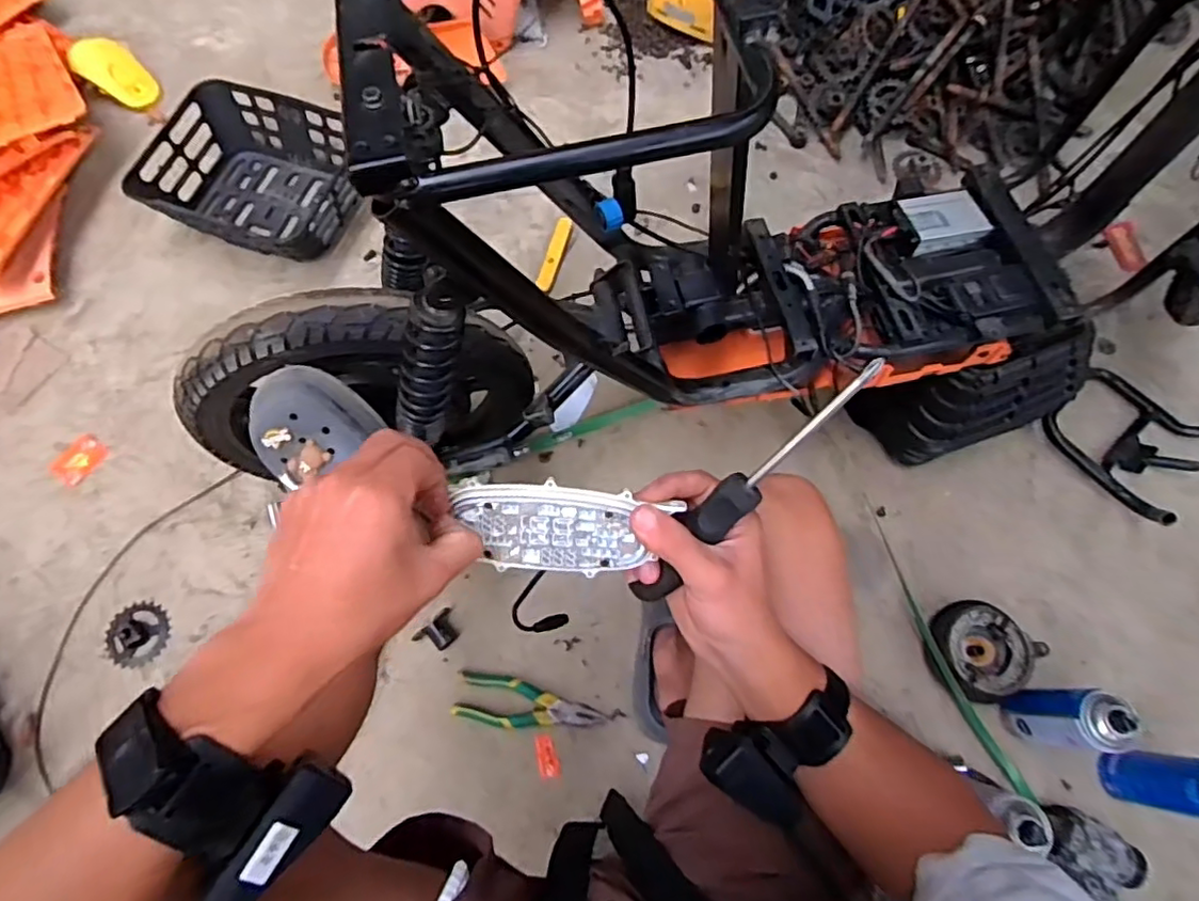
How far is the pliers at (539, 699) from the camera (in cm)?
84.0
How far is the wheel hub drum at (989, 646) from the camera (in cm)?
83.5
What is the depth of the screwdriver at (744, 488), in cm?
36.7
